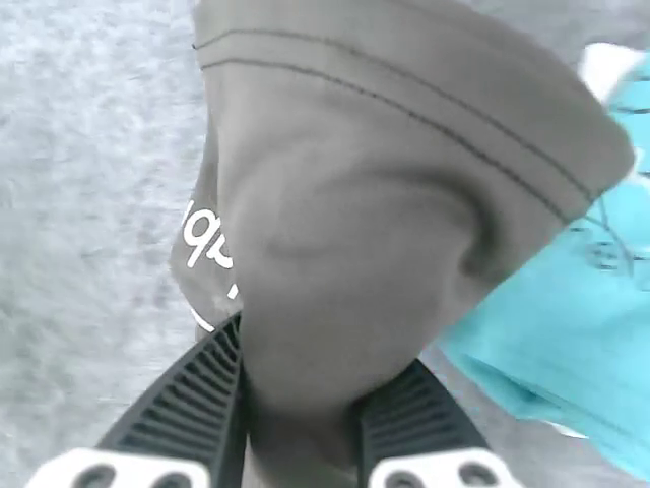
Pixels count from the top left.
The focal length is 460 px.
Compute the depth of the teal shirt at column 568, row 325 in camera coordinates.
approximately 0.201m
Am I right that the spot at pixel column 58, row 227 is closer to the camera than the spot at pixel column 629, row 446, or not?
no
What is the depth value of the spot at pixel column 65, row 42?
approximately 0.249m
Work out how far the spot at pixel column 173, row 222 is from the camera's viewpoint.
approximately 0.253m
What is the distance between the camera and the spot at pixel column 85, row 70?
approximately 0.250m
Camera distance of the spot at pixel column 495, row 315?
approximately 0.207m
